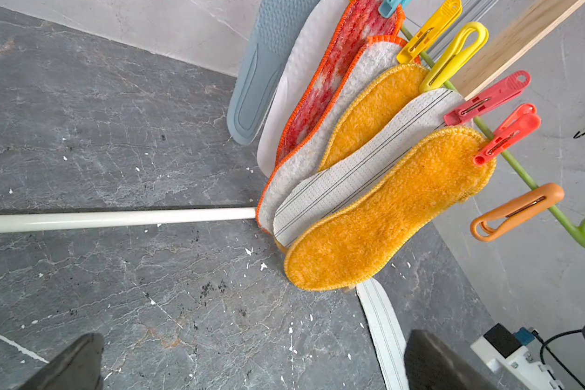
- up or down in the cam view to aim at the orange fuzzy insole @ (x=392, y=91)
- Up.
- How far to the side of the end effector does the orange fuzzy insole @ (x=392, y=91) lie?
- Right by 0.119 m.
- Along the direction of approach, how far does the orange fuzzy insole @ (x=392, y=91) lie ahead of the tips?
- 0.214 m.
